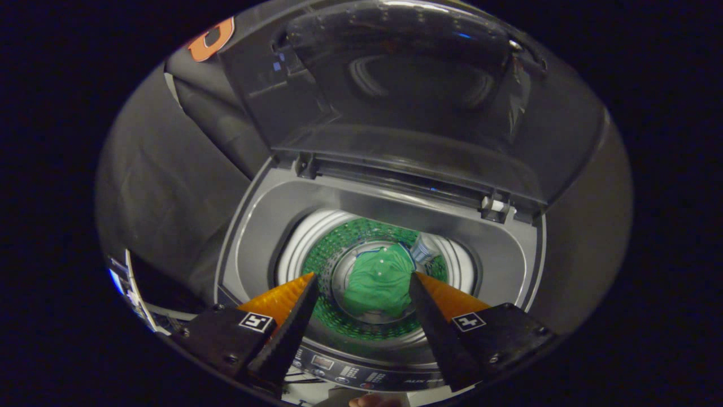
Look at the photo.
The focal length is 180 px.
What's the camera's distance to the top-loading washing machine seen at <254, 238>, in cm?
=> Its depth is about 19.3 cm.
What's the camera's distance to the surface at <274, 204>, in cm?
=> Its depth is about 20.8 cm.
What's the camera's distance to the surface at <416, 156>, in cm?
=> Its depth is about 16.9 cm.
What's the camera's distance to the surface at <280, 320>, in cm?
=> Its depth is about 7.1 cm.
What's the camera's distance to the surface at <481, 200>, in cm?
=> Its depth is about 15.1 cm.
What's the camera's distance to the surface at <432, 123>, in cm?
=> Its depth is about 14.2 cm.
